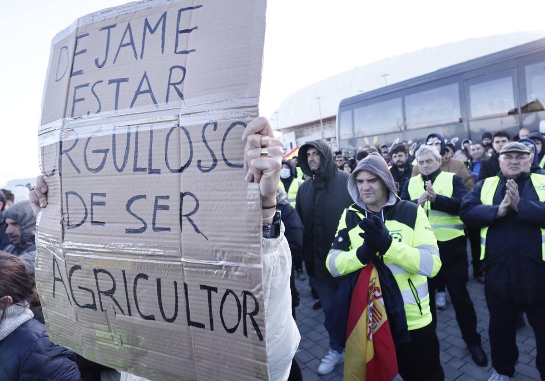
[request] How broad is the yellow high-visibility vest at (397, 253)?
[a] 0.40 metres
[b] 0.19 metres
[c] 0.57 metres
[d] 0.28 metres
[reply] [c] 0.57 metres
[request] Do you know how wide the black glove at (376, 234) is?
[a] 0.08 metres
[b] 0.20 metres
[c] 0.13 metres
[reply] [c] 0.13 metres
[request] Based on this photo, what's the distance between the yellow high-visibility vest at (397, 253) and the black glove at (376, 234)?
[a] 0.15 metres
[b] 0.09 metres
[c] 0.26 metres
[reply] [a] 0.15 metres
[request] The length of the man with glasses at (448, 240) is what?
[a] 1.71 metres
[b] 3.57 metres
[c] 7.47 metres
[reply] [a] 1.71 metres
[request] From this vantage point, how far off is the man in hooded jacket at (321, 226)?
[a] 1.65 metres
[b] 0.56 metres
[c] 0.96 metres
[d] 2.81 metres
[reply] [d] 2.81 metres
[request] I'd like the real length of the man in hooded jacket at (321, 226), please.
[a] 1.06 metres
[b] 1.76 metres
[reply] [b] 1.76 metres
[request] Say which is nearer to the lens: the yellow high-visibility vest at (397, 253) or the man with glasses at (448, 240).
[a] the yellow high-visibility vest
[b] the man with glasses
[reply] [a] the yellow high-visibility vest
